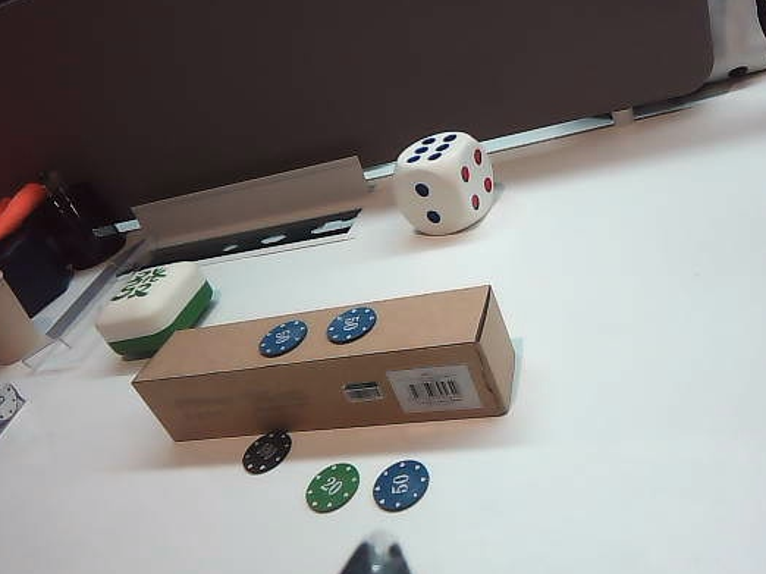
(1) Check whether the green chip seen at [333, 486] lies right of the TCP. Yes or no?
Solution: No
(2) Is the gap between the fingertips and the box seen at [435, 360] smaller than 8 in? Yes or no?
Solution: No
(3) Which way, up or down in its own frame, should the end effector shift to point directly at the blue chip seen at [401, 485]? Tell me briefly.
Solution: Shift down.
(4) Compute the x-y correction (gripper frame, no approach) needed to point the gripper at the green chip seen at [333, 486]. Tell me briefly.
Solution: You'd move 7.0 cm to the left and 27.7 cm down.
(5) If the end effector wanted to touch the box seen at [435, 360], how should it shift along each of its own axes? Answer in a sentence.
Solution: Move the gripper 0.1 cm to the left, 19.5 cm down and 29.3 cm forward.
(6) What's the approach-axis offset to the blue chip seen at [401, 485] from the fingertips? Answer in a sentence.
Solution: The approach depth from the fingertips to the blue chip seen at [401, 485] is about 24.3 cm.
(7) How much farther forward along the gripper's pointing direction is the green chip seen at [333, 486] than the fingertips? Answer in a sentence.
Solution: The remaining forward travel before the fingers are even with the green chip seen at [333, 486] is 25.6 cm.
